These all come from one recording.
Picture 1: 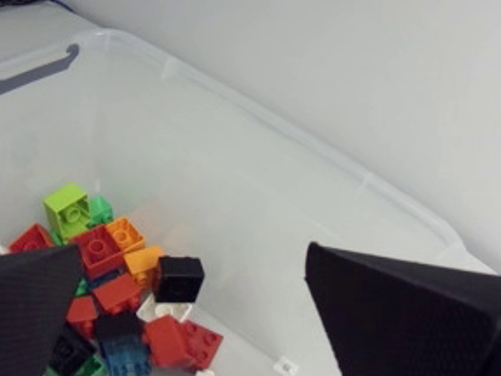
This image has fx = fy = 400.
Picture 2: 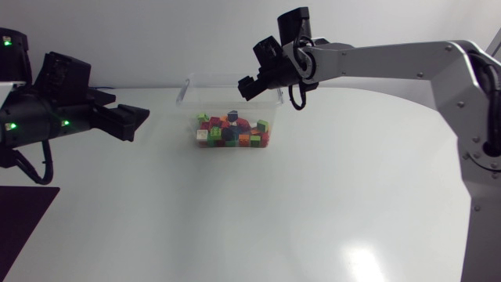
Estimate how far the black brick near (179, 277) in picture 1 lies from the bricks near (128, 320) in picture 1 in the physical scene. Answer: About 1.9 inches, straight-line.
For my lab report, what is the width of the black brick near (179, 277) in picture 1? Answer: That'd be about 1.3 inches.
